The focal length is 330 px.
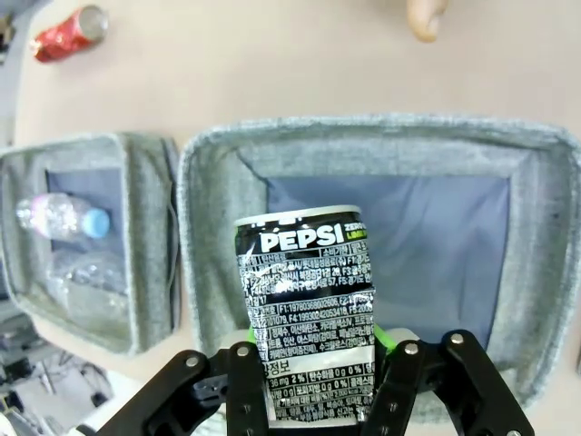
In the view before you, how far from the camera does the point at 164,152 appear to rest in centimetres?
30.9

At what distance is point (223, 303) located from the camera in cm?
27.5

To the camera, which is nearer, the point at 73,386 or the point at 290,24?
the point at 290,24

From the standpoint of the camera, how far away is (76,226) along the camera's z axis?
342mm

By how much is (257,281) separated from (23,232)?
0.476m

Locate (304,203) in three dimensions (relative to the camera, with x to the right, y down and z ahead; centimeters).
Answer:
(1.4, -2.0, 28.5)

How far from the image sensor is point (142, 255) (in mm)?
281

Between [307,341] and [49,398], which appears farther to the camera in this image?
[49,398]

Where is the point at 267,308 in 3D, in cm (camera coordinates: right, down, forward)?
(-0.7, 2.7, 10.6)

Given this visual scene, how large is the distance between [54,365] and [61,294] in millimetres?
2413

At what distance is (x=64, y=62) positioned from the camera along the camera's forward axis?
0.366m

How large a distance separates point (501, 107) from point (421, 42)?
8.9 centimetres

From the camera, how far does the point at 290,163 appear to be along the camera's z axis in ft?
0.914

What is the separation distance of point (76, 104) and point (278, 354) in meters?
0.436

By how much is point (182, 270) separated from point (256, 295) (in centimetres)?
25.7

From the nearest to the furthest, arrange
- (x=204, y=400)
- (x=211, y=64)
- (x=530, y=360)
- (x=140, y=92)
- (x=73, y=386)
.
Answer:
(x=204, y=400), (x=530, y=360), (x=211, y=64), (x=140, y=92), (x=73, y=386)

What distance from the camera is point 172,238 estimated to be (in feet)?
1.058

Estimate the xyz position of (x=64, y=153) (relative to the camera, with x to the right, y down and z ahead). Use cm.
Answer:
(-29.4, -9.6, 35.8)

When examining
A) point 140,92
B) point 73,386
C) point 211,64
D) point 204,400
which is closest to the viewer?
point 204,400

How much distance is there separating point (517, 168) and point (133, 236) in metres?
0.329

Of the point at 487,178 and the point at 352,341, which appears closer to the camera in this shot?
the point at 352,341

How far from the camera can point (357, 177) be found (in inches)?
10.62

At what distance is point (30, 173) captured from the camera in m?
0.383
